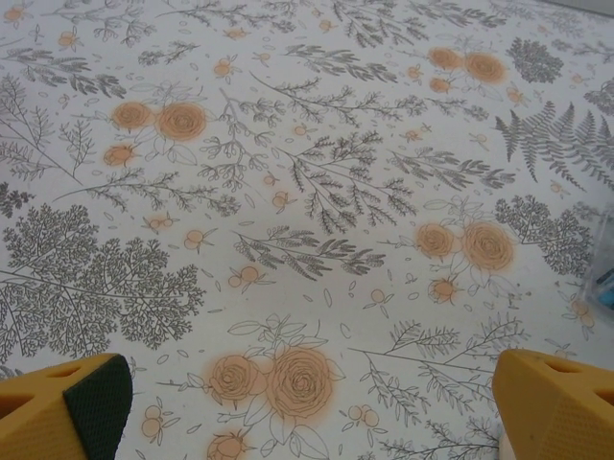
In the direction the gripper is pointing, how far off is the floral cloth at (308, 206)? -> ~0.198 m
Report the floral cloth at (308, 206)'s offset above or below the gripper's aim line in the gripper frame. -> down by 0.035 m
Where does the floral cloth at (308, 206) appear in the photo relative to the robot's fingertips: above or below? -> above
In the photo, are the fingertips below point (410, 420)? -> no
